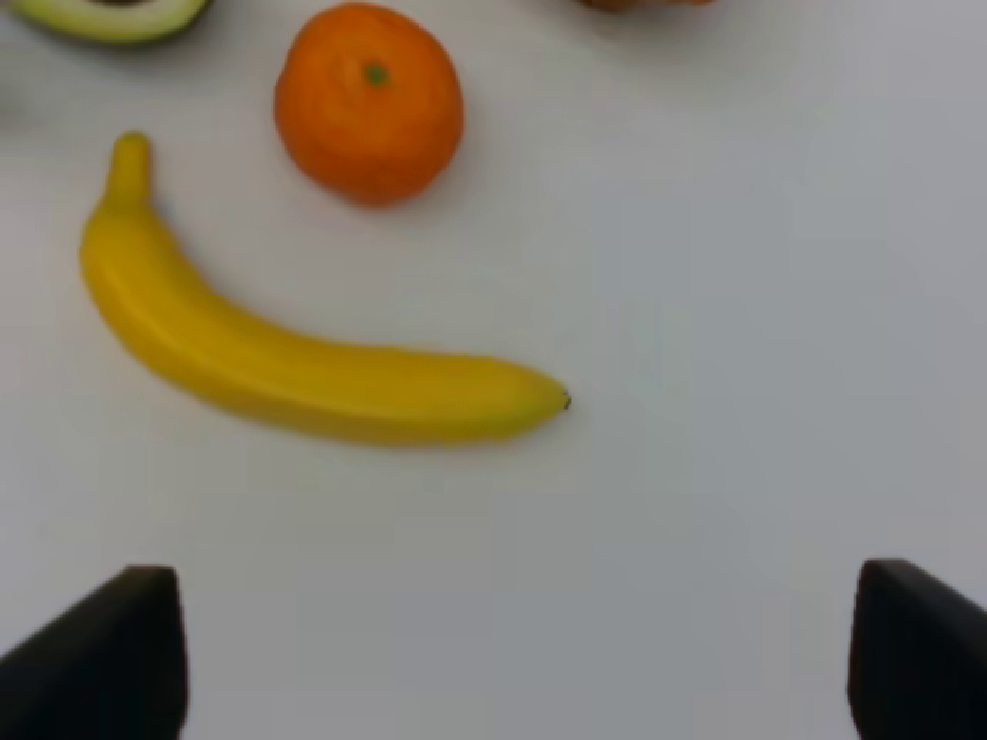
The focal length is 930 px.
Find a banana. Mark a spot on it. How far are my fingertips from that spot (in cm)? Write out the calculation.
Where the fingertips would meet: at (530, 614), depth ≈ 12.0 cm
Banana: at (301, 363), depth ≈ 33.1 cm
Forward = object depth − fingertip depth = 33.1 − 12.0 = 21.1 cm
Right of the fingertips ≈ -7.3 cm
Down from the fingertips ≈ -3.5 cm
Straight-line distance = √(forward² + right² + down²) = √(21.1² + (-7.3)² + (-3.5)²) = 22.6 cm
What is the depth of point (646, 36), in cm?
45.8
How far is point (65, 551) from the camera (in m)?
0.324
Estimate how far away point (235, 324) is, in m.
0.330
